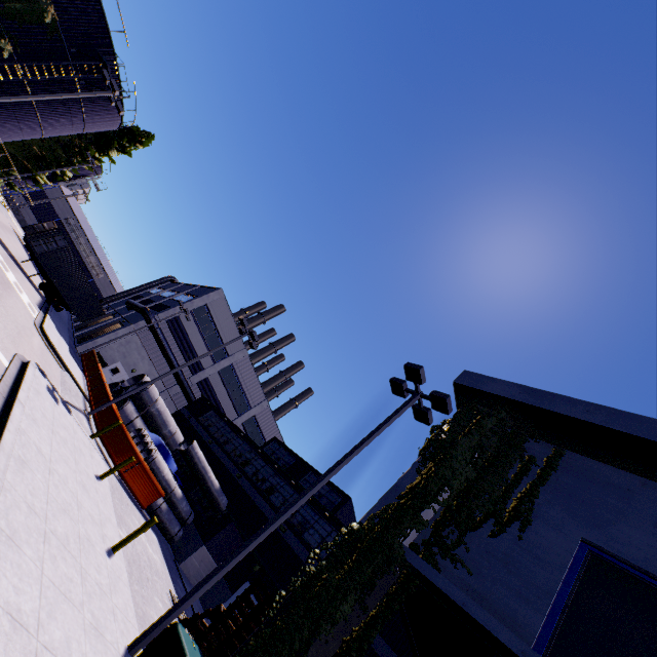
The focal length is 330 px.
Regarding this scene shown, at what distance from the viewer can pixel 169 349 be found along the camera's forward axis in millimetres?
34781

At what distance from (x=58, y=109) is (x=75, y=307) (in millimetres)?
16878

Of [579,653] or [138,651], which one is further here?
[138,651]

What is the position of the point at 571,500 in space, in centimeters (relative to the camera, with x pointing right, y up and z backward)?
(540, -382, -730)

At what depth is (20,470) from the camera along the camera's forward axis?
6492mm

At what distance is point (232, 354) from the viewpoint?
40500 millimetres

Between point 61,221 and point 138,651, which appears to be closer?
point 138,651

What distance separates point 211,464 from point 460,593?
23.4m

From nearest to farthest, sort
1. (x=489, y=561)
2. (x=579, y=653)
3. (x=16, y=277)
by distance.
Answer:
(x=579, y=653), (x=489, y=561), (x=16, y=277)

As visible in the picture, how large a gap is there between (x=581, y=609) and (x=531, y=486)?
2367 mm

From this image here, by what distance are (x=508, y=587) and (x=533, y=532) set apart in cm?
132

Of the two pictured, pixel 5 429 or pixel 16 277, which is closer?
pixel 5 429

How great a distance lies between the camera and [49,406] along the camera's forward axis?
1108 centimetres

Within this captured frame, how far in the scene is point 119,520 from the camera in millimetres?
12117

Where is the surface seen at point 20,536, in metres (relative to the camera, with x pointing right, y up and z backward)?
(-4.94, -3.33, -5.26)

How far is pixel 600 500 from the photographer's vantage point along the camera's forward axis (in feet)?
23.4

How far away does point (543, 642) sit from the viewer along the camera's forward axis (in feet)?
17.9

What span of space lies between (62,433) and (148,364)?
26511 mm

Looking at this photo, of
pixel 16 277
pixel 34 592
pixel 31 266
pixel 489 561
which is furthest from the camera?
pixel 31 266

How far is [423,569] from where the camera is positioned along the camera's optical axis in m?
6.39

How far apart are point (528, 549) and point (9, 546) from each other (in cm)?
903

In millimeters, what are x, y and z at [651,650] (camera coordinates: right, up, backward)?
(5014, -4998, -5102)

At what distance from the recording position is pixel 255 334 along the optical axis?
848 inches
